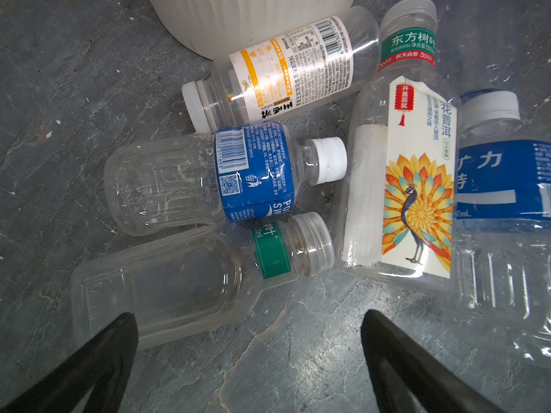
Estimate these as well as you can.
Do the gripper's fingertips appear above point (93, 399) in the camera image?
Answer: Yes
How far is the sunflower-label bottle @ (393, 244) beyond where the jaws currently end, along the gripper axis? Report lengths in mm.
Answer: 40
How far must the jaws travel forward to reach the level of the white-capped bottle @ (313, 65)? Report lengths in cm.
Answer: 12.1
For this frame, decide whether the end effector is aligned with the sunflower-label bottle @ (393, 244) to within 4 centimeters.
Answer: No
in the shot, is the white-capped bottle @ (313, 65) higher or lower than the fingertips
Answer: Higher
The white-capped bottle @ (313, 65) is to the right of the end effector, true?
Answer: Yes
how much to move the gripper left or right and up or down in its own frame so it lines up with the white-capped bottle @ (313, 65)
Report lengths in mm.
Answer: right: 47, up: 92
